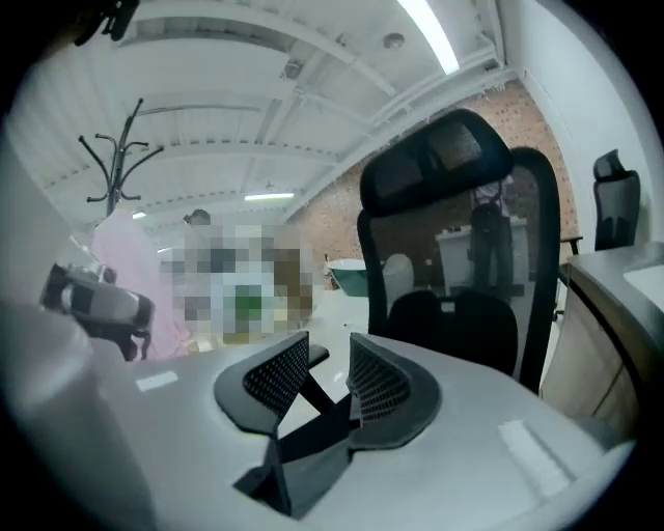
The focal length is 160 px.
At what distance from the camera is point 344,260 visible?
338.4 cm

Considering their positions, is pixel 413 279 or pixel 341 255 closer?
pixel 413 279

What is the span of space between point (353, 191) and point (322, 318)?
8.069 feet

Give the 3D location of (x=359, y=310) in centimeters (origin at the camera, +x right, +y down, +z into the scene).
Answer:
(40.8, 76.5, 224.7)

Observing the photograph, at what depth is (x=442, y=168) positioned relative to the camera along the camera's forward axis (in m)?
0.256

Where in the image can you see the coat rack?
(120,156)

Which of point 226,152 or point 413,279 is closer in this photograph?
point 413,279

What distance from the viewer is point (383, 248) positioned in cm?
43.2

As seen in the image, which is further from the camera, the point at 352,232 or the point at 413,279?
the point at 352,232

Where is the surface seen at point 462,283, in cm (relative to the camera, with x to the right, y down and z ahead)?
(28.0, 5.2, 27.8)

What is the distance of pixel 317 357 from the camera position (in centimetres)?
36.1

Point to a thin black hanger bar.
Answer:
(310, 390)

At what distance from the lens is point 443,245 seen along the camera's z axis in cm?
30.7

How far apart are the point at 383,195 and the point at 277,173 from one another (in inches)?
140.48

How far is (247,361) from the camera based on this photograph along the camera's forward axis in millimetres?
64

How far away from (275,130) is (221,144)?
2.742 ft

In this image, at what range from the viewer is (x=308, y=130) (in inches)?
81.91

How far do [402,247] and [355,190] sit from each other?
292.4 centimetres

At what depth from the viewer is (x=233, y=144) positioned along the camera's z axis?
5.947ft
